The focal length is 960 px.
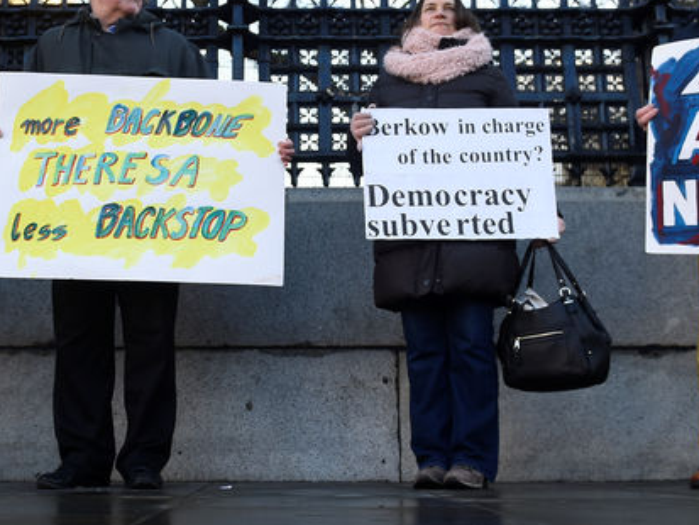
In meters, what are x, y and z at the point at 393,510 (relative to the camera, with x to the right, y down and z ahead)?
(0.11, 0.65, 2.55)

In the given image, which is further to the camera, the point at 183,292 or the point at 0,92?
the point at 183,292

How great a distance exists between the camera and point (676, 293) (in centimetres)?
492

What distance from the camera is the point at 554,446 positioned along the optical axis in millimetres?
4704

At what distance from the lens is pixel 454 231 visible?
3.93m

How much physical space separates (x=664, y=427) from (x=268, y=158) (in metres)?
2.31

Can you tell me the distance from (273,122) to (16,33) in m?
2.03

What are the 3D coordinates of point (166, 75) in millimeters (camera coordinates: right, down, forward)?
(-808, -827, 4192)

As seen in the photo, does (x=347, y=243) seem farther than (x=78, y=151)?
Yes

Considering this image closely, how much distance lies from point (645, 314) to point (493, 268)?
1.38 metres

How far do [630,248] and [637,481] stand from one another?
115 centimetres

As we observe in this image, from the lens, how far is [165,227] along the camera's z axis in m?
3.98

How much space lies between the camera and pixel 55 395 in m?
3.85

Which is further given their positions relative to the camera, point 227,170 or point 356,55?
point 356,55

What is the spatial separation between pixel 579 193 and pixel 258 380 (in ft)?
6.23

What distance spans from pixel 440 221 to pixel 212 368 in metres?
1.42

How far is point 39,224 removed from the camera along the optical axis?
13.0 ft

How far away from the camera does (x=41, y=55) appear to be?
4.17 m

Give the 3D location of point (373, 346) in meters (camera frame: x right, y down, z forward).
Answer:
(0.11, 0.41, 4.73)

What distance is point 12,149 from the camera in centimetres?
402

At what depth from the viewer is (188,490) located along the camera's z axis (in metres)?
3.67
